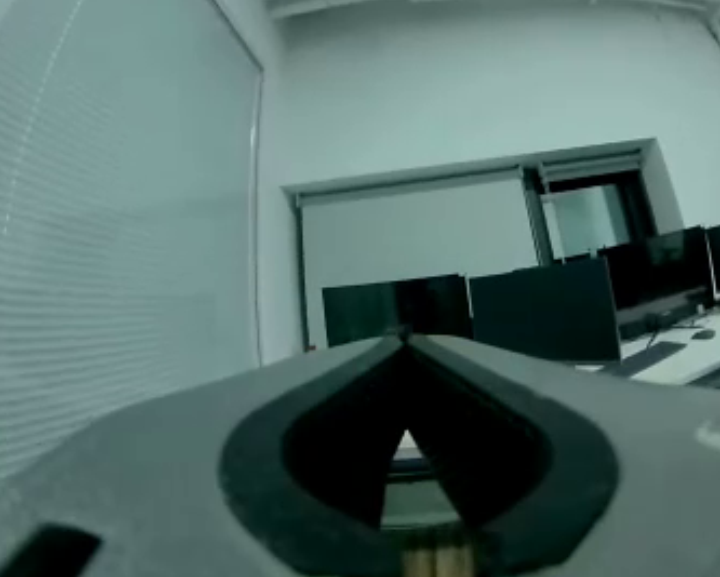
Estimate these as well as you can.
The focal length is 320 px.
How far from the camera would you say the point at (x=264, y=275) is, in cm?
148 cm
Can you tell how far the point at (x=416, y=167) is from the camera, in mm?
1522 mm
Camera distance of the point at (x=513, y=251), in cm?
160 cm
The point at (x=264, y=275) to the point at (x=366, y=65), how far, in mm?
1302 mm
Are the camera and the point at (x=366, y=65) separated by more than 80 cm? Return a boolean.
true
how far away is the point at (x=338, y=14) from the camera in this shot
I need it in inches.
64 in
